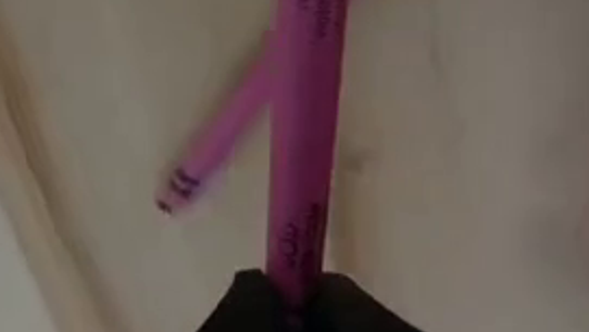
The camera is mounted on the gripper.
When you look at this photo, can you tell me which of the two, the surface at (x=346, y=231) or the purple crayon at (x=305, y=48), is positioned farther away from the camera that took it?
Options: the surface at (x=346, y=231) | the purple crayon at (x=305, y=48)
the surface at (x=346, y=231)
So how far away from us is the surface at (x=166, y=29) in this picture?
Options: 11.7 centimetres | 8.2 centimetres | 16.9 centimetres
16.9 centimetres
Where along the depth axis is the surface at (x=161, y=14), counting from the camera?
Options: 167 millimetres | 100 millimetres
167 millimetres
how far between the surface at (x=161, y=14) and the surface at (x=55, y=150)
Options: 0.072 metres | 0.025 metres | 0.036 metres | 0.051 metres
0.051 metres
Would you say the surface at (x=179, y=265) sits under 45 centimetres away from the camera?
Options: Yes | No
Yes
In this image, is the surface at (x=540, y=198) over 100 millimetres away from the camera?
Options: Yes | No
Yes
